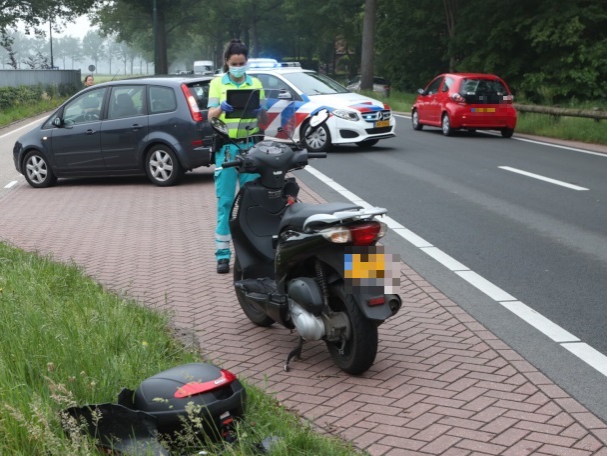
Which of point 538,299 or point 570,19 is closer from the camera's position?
point 538,299

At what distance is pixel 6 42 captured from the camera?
67.5 meters

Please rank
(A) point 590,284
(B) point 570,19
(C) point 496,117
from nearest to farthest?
(A) point 590,284 < (C) point 496,117 < (B) point 570,19

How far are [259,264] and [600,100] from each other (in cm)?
3401

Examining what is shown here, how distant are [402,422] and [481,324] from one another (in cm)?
202

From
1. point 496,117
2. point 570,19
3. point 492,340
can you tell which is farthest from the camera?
point 570,19

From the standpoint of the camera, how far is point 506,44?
42.3 m

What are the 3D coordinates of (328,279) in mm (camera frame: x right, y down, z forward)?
(150, 303, 5610)

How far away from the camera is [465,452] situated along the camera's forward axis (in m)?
4.42

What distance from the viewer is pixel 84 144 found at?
15303 mm

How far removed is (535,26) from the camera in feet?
129

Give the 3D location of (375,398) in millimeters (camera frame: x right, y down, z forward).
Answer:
(397, 935, 5231)

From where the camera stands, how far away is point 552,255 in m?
9.09

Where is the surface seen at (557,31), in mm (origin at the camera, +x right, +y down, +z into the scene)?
(10144, -7833, 38239)

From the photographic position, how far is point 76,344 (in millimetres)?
5267

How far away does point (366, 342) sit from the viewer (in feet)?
17.9

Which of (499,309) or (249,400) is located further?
(499,309)

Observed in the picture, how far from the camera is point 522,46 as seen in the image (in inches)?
1692

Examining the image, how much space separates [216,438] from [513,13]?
4053cm

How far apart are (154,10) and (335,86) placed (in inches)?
1771

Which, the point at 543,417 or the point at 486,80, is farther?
the point at 486,80

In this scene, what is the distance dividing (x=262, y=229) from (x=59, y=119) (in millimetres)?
9751

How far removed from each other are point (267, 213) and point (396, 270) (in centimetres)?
149
